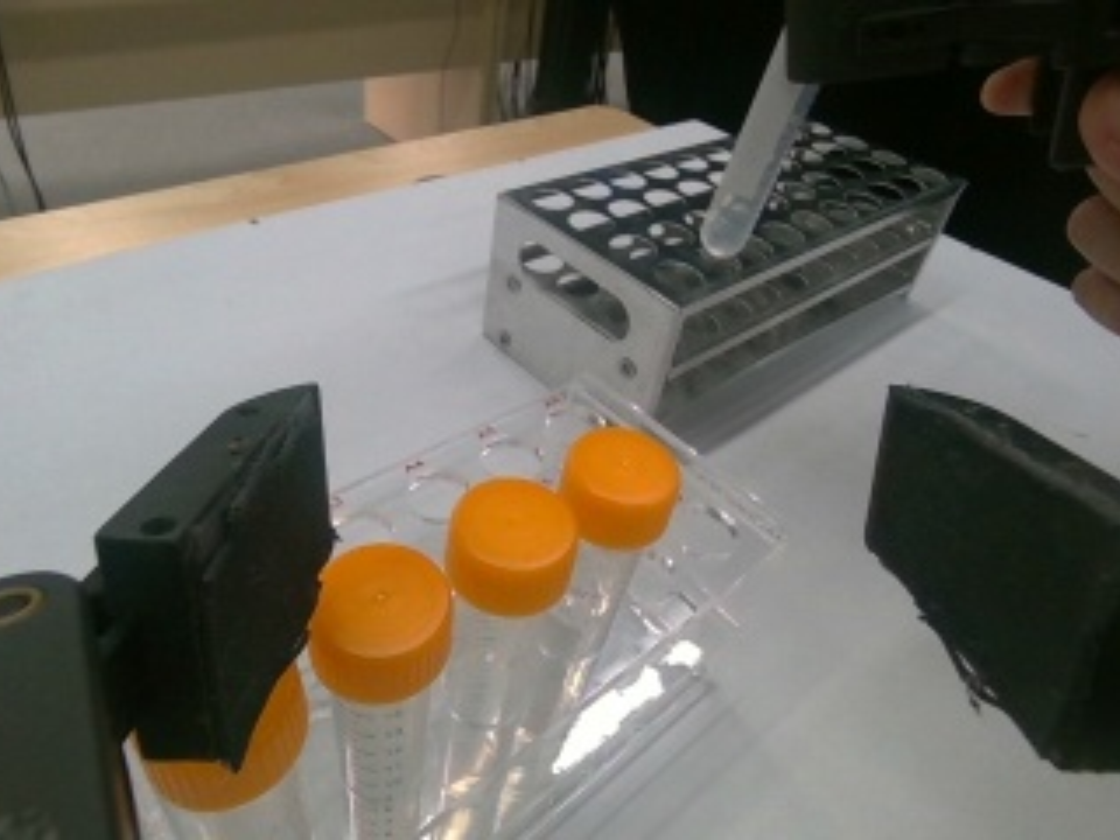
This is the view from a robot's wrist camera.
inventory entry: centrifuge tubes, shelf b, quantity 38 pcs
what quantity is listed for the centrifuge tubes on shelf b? 38 pcs
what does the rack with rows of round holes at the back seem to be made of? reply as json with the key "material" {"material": "metal"}
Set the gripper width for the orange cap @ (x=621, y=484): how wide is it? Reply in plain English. A gripper closing on the orange cap @ (x=621, y=484) needs an opening of about 2.0 cm.
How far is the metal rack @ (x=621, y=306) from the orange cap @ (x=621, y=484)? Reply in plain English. The actual distance between the metal rack @ (x=621, y=306) and the orange cap @ (x=621, y=484) is close to 18.5 cm.
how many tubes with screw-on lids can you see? four
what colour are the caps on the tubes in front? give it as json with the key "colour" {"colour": "orange"}
